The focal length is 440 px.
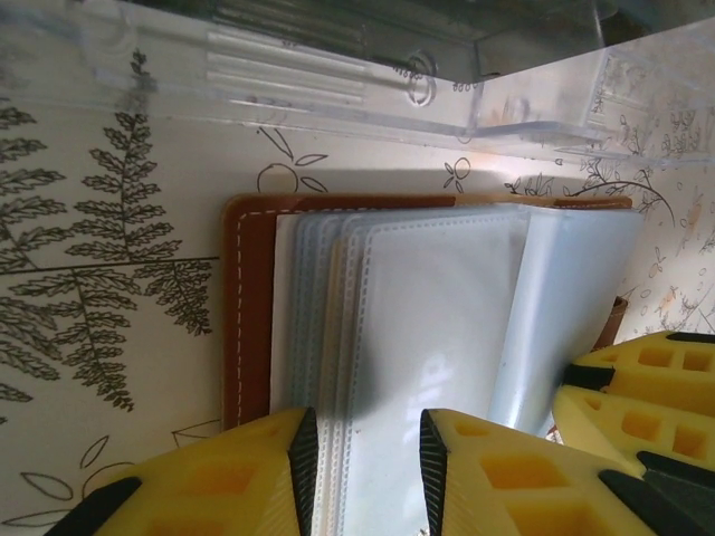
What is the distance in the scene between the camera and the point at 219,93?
7.3 centimetres

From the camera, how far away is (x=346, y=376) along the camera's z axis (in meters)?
0.093

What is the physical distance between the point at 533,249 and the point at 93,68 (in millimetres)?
110

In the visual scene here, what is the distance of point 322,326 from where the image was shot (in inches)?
3.54

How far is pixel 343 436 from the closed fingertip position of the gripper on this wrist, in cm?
0.8

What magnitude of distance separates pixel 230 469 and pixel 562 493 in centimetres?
5.0

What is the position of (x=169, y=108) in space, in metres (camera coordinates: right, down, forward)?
(-0.031, -0.026, 0.070)

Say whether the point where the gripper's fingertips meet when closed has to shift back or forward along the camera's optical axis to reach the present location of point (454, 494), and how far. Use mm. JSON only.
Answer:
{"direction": "back", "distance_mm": 32}

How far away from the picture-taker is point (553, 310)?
13.9 centimetres

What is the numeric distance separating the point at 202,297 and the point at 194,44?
4.4 centimetres

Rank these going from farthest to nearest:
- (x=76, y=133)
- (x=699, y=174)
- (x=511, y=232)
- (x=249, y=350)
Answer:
(x=699, y=174) > (x=511, y=232) > (x=249, y=350) > (x=76, y=133)

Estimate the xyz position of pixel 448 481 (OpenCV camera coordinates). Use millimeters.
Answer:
(13, 32, 64)

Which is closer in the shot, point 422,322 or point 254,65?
point 254,65

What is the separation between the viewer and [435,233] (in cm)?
9.5

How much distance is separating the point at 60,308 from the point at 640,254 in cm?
22.0

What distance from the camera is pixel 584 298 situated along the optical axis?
152 mm

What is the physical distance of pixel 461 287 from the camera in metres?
0.106

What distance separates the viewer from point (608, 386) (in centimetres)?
15.6

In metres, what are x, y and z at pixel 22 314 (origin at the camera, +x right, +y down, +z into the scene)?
(-0.052, 0.007, 0.067)

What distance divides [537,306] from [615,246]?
48mm

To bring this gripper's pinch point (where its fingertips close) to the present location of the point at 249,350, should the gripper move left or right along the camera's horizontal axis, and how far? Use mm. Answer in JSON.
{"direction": "left", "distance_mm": 25}

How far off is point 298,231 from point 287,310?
17mm

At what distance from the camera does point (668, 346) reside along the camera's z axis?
15.4 cm

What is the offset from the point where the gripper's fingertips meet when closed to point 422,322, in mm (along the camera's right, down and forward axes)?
(12, -22, 7)

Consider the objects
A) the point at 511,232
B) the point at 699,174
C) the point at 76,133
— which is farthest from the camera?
the point at 699,174

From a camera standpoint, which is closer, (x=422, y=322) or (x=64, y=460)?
(x=64, y=460)
